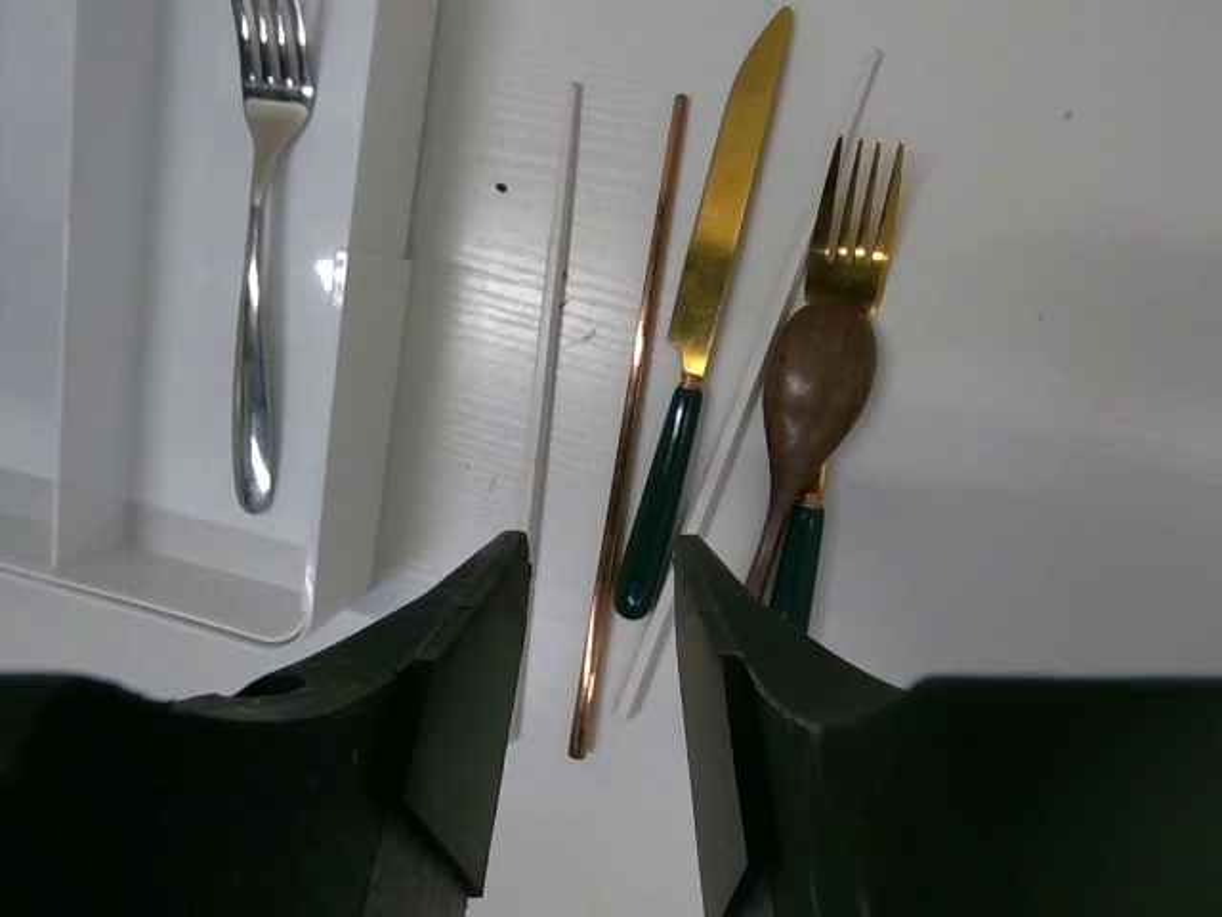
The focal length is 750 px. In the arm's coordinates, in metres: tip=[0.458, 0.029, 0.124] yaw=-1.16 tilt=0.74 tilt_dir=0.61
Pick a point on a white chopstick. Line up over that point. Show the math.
White chopstick: at (697, 520)
Where the gripper would land: (666, 467)
Offset right in the picture ≈ 0.010 m
Offset up in the picture ≈ -0.019 m
Picture right, in the arm's axes = (cos(yaw), sin(yaw)) = (cos(-1.16), sin(-1.16)) = (0.399, -0.917)
Picture up, in the arm's axes = (-sin(yaw), cos(yaw)) = (0.917, 0.399)
Move = offset right × picture right + offset up × picture up = 0.010 × (0.399, -0.917) + (-0.019) × (0.917, 0.399) = (-0.013, -0.017) m
Goal = tip + move = (0.458, 0.029) + (-0.013, -0.017) = (0.445, 0.012) m
Length of the move = √((-0.013)² + (-0.017)²) = 0.021 m
Lined up to begin with (within 0.02 m)? 0.021 ≥ 0.02, so no
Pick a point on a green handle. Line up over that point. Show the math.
Green handle: at (646, 554)
Where the gripper would land: (666, 467)
Offset right in the picture ≈ -0.007 m
Offset up in the picture ≈ -0.031 m
Picture right, in the arm's axes = (cos(yaw), sin(yaw)) = (cos(-1.16), sin(-1.16)) = (0.399, -0.917)
Picture up, in the arm's axes = (-sin(yaw), cos(yaw)) = (0.917, 0.399)
Move = offset right × picture right + offset up × picture up = -0.007 × (0.399, -0.917) + (-0.031) × (0.917, 0.399) = (-0.031, -0.006) m
Goal = tip + move = (0.458, 0.029) + (-0.031, -0.006) = (0.427, 0.023) m
Length of the move = √((-0.031)² + (-0.006)²) = 0.032 m
Lined up to begin with (within 0.02 m)? 0.032 ≥ 0.02, so no
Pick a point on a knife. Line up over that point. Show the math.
Knife: at (749, 109)
Where the gripper would land: (666, 467)
Offset right in the picture ≈ 0.024 m
Offset up in the picture ≈ 0.111 m
Picture right, in the arm's axes = (cos(yaw), sin(yaw)) = (cos(-1.16), sin(-1.16)) = (0.399, -0.917)
Picture up, in the arm's axes = (-sin(yaw), cos(yaw)) = (0.917, 0.399)
Move = offset right × picture right + offset up × picture up = 0.024 × (0.399, -0.917) + 0.111 × (0.917, 0.399) = (0.111, 0.022) m
Goal = tip + move = (0.458, 0.029) + (0.111, 0.022) = (0.569, 0.051) m
Length of the move = √(0.111² + 0.022²) = 0.113 m
Lined up to begin with (within 0.02 m)? 0.113 ≥ 0.02, so no
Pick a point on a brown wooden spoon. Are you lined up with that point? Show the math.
Brown wooden spoon: at (821, 363)
Where the gripper would land: (666, 467)
Offset right in the picture ≈ 0.047 m
Offset up in the picture ≈ 0.034 m
Picture right, in the arm's axes = (cos(yaw), sin(yaw)) = (cos(-1.16), sin(-1.16)) = (0.399, -0.917)
Picture up, in the arm's axes = (-sin(yaw), cos(yaw)) = (0.917, 0.399)
Move = offset right × picture right + offset up × picture up = 0.047 × (0.399, -0.917) + 0.034 × (0.917, 0.399) = (0.050, -0.030) m
Goal = tip + move = (0.458, 0.029) + (0.050, -0.030) = (0.508, -0.001) m
Length of the move = √(0.050² + (-0.030)²) = 0.058 m
Lined up (within 0.02 m)? 0.058 ≥ 0.02, so no
